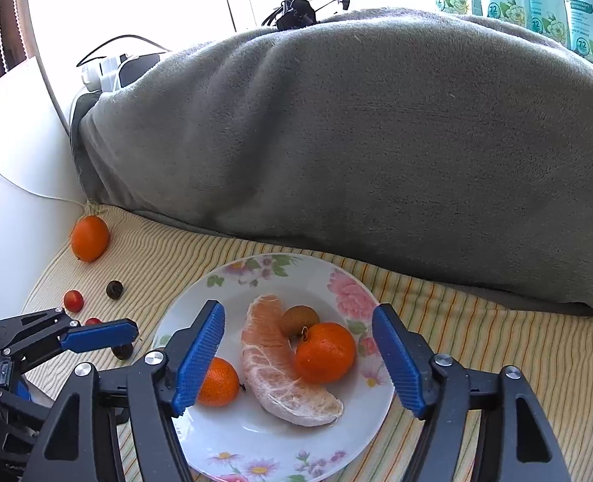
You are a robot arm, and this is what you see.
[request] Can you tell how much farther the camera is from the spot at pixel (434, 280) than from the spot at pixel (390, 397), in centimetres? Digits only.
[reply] 7.6
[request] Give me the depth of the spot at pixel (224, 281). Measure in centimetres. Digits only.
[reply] 21.0
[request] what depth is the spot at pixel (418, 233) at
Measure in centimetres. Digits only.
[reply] 17.0
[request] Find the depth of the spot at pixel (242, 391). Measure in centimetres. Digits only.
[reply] 16.3
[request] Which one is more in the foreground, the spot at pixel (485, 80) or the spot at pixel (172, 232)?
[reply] spot at pixel (485, 80)
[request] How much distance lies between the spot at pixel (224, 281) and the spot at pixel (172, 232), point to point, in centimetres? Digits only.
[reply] 13.6
